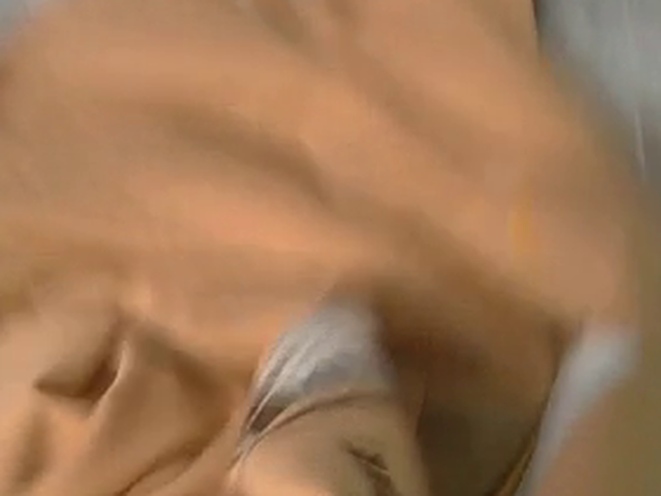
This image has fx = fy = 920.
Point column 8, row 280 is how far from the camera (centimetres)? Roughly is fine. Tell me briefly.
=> From the viewpoint of this photo, point column 8, row 280 is 32 cm away.
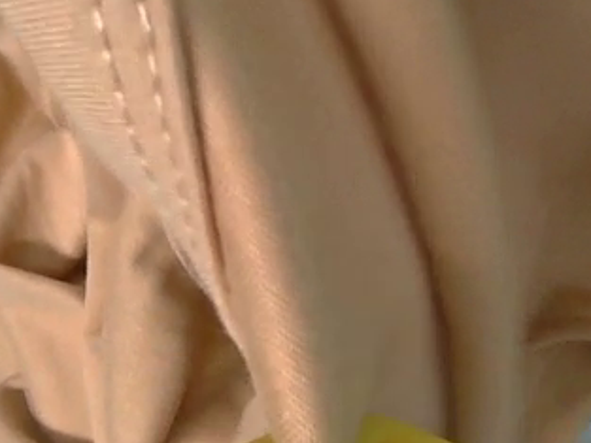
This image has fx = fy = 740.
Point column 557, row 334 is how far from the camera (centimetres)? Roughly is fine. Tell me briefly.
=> From the viewpoint of this photo, point column 557, row 334 is 20 cm away.
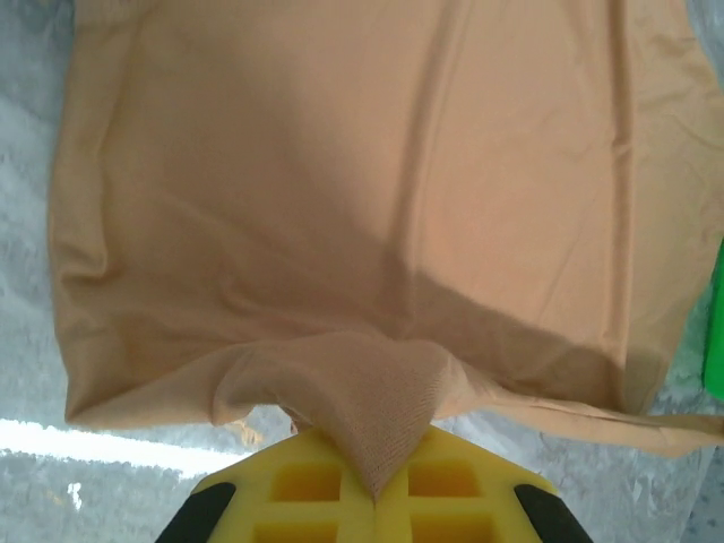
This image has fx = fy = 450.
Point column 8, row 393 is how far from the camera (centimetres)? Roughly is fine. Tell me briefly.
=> From the viewpoint of this photo, point column 8, row 393 is 16 cm away.
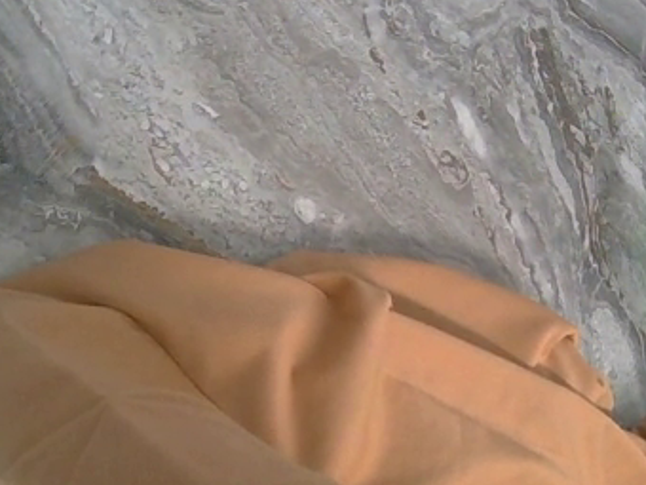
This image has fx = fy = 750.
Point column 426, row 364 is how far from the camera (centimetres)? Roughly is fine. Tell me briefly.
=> From the viewpoint of this photo, point column 426, row 364 is 28 cm away.
